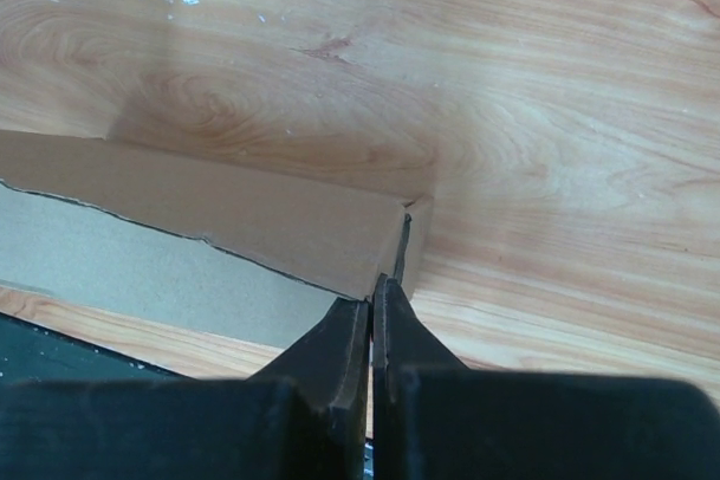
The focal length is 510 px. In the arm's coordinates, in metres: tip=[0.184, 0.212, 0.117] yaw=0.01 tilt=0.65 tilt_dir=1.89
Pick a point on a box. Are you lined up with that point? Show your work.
Box: at (167, 238)
Going straight down, the gripper lands at: (409, 214)
Gap right in the picture: about -0.064 m
Gap up in the picture: about 0.013 m (as if seen from straight overhead; perspective puts the point's pixel below the landing spot)
Picture right, in the arm's axes = (cos(yaw), sin(yaw)) = (cos(0.01), sin(0.01)) = (1.000, 0.010)
Picture up, in the arm's axes = (-sin(yaw), cos(yaw)) = (-0.010, 1.000)
Move = gap right * picture right + gap up * picture up = -0.064 * (1.000, 0.010) + 0.013 * (-0.010, 1.000) = (-0.064, 0.012) m
Target = tip + move = (0.184, 0.212) + (-0.064, 0.012) = (0.120, 0.224) m
Length of the move = sqrt((-0.064)^2 + 0.012^2) = 0.065 m
Lined up (within 0.02 m)? 0.065 >= 0.02, so no
